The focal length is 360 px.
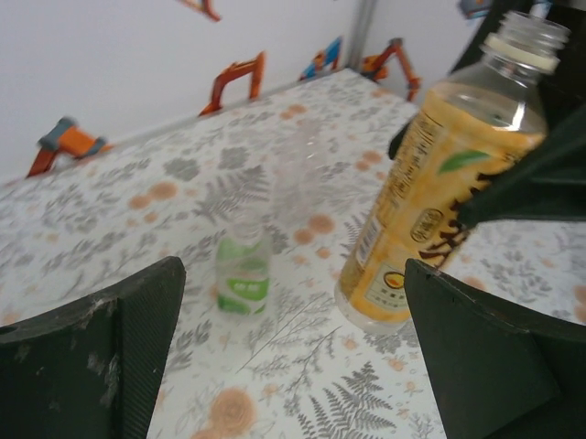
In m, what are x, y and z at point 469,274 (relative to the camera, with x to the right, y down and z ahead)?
(0.265, 0.081, 0.526)

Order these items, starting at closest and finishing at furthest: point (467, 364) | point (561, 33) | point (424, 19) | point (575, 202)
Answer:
point (467, 364), point (561, 33), point (575, 202), point (424, 19)

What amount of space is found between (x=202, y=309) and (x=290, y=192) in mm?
245

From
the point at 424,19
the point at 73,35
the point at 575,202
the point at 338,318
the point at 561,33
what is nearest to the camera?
the point at 561,33

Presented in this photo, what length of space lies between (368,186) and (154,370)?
1.832 ft

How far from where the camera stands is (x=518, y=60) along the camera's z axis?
0.531ft

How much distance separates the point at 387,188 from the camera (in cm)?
21.6

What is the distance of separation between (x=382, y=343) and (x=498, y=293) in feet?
0.678

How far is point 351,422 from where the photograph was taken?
372 mm

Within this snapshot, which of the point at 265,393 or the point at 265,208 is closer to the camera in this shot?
the point at 265,393

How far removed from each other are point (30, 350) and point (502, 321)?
98mm

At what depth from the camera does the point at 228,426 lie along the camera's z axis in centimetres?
35.5

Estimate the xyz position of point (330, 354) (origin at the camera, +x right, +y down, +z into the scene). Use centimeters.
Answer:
(4.9, 15.7, 41.9)

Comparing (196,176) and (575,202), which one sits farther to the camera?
(196,176)

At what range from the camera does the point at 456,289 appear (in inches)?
4.24

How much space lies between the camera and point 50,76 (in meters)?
0.510

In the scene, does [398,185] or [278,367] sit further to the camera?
[278,367]

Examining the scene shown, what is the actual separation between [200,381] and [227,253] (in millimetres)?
148

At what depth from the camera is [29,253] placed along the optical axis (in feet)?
1.494

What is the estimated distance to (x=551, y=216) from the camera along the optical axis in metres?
0.187

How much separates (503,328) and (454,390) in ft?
0.109

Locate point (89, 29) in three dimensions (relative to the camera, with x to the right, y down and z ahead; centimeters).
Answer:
(-28.7, -27.4, 50.9)

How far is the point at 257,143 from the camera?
67.5cm
